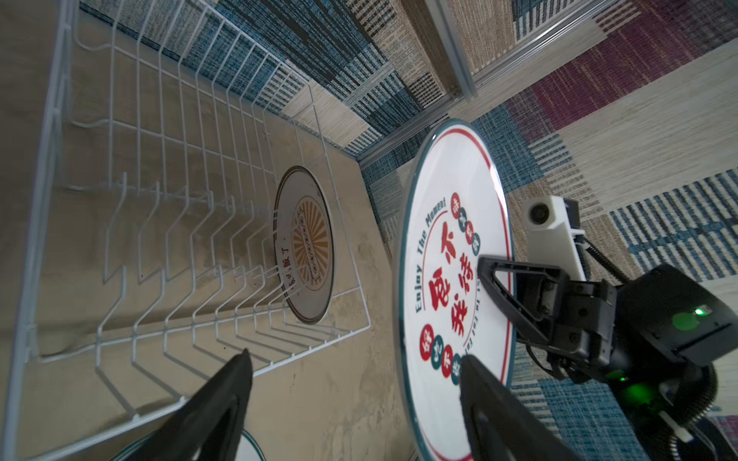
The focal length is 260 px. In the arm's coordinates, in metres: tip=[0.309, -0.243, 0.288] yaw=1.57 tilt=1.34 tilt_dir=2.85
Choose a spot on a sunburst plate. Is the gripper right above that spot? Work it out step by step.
Sunburst plate: pixel (313, 241)
Spot straight below the gripper: (106, 434)
Offset right in the image ≈ 0.102 m
Offset up in the image ≈ 0.196 m
Image right, in the arm's axes = (cos(yaw), sin(yaw)) = (cos(1.57), sin(1.57)) = (0.001, 1.000)
Image up, in the arm's axes = (-sin(yaw), cos(yaw)) = (-1.000, 0.001)
Move = offset right × image right + offset up × image up = 0.102 × (0.001, 1.000) + 0.196 × (-1.000, 0.001) = (-0.196, 0.102) m
New position = tip + move = (0.309, -0.243) + (-0.196, 0.102) = (0.113, -0.141) m
Length of the move = √((-0.196)² + 0.102²) = 0.221 m
Lined up (within 0.02 m)? 0.221 ≥ 0.02, so no
